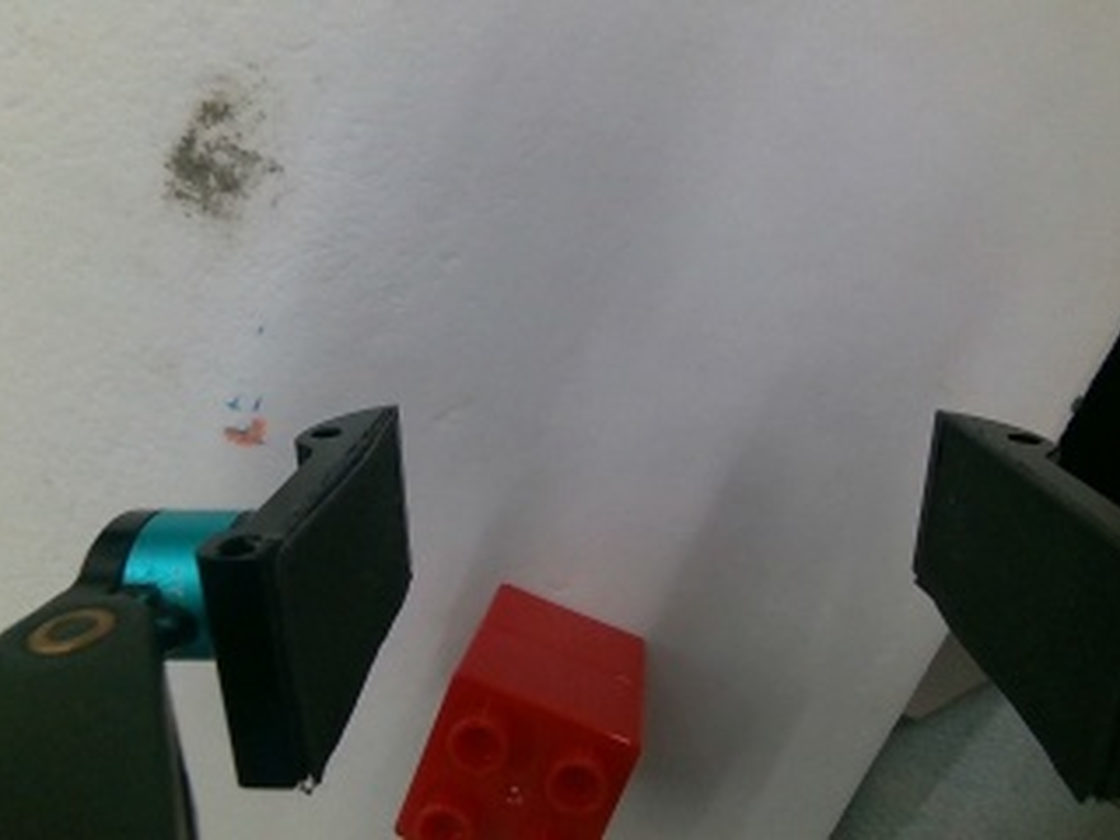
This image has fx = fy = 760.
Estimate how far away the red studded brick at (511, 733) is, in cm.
11.0
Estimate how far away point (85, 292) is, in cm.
14.3
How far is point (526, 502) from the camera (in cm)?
14.0
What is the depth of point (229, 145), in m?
0.136
